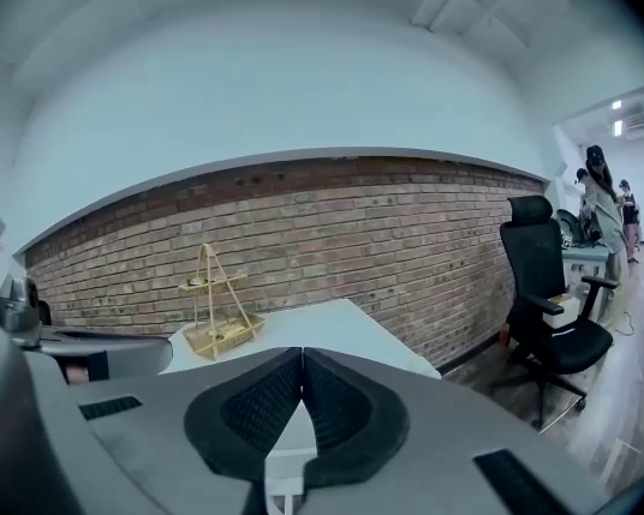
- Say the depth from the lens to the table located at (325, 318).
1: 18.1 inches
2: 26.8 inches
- 2
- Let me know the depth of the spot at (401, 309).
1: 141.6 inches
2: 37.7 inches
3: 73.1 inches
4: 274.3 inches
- 2
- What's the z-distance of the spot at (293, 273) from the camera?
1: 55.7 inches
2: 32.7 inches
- 2
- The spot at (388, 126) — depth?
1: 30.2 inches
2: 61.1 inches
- 1
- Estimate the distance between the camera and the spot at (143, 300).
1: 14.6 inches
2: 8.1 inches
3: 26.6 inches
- 3
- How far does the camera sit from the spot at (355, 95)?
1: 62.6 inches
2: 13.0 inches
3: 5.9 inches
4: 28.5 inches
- 4
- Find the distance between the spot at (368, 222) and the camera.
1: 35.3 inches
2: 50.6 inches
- 1
